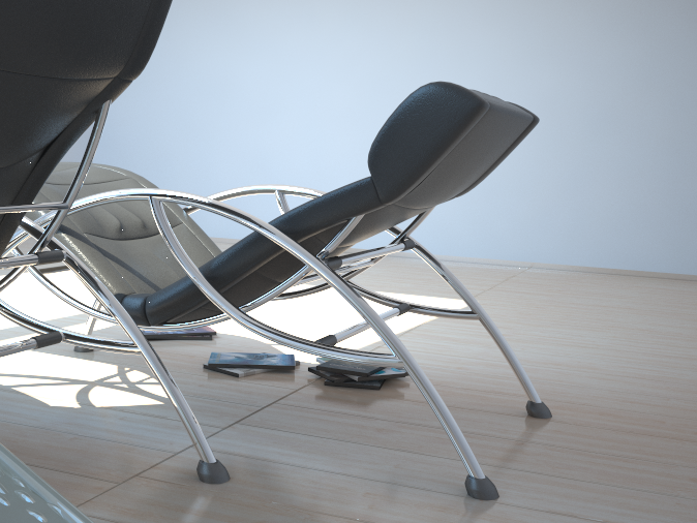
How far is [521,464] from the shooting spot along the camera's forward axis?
2.38 meters

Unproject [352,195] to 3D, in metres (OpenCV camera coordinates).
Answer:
(0.01, -0.16, 2.22)

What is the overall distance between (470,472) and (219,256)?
84cm

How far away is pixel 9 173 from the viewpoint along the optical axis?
2002 millimetres

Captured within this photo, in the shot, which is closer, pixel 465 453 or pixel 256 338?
pixel 465 453

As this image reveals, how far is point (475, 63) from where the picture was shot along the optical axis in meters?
6.93

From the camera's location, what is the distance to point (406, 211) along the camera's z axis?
95.7 inches

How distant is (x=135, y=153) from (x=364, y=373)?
5559mm

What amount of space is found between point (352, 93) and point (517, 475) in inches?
211

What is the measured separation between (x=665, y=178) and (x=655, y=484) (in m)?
4.63

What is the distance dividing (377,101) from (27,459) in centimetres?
539

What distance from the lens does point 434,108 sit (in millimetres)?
2116

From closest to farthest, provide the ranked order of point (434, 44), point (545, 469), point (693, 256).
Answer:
point (545, 469), point (693, 256), point (434, 44)

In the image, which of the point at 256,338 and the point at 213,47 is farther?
the point at 213,47

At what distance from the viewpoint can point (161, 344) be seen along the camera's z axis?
11.9 feet

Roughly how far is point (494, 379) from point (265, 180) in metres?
4.66

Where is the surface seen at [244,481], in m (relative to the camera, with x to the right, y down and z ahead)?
(-0.25, 0.52, 2.16)

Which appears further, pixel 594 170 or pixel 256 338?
pixel 594 170

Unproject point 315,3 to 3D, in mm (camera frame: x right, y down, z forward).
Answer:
(-262, -2058, 7350)

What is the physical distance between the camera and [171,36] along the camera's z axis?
7.86 metres

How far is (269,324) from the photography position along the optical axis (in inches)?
165

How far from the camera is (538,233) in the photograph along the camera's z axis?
22.6ft

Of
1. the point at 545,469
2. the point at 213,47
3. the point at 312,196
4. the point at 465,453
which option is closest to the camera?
the point at 465,453
